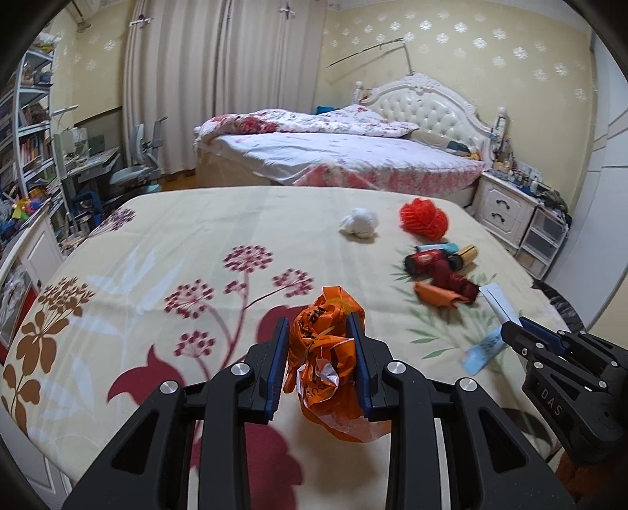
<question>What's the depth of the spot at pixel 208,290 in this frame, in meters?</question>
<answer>Approx. 0.227 m</answer>
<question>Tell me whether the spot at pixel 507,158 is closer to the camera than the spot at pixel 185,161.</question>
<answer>Yes</answer>
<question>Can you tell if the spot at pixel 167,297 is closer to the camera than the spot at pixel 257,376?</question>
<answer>No</answer>
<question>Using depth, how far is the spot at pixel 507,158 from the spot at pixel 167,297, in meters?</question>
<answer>Approx. 2.460 m</answer>
